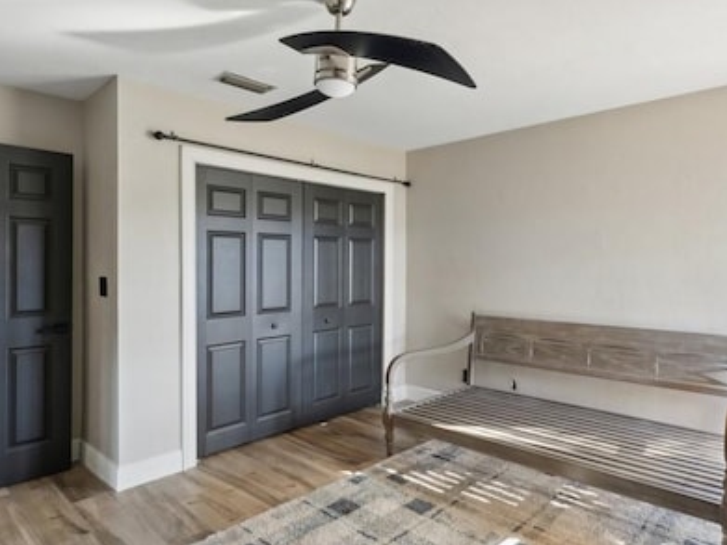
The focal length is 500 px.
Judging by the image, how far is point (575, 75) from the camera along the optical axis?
2.67 m

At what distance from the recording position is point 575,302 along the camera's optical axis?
3.44 m

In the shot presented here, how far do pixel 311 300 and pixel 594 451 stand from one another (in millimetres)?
2278

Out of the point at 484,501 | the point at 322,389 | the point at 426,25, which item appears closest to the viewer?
the point at 426,25

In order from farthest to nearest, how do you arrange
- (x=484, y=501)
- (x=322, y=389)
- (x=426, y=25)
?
(x=322, y=389) > (x=484, y=501) > (x=426, y=25)

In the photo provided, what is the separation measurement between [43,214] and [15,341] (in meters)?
0.75

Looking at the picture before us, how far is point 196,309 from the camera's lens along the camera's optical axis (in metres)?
3.28

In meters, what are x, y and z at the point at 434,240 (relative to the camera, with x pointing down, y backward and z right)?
(-0.29, -4.40, 0.65)

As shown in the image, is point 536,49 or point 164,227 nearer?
point 536,49

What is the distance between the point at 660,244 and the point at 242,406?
3001mm

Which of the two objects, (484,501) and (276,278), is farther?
(276,278)

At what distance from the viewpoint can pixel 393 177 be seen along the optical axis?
4.51 m

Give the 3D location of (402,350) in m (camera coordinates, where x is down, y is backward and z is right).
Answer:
(0.73, -4.68, 0.39)

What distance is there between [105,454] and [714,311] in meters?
3.74

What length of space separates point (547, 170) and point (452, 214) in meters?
0.93

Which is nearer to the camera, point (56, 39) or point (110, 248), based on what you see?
point (56, 39)

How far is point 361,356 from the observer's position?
439 cm

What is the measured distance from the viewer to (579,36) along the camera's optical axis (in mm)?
2209

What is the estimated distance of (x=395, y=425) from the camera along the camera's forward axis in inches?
127

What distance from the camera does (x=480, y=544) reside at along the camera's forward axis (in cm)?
227

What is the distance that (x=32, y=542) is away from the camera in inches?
96.2

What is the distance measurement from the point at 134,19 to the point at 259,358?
2.25 meters

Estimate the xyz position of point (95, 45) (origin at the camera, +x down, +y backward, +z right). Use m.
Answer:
(-1.11, -2.49, -1.29)
